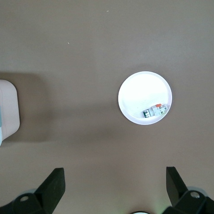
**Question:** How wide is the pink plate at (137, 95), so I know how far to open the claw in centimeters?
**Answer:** roughly 18.7cm

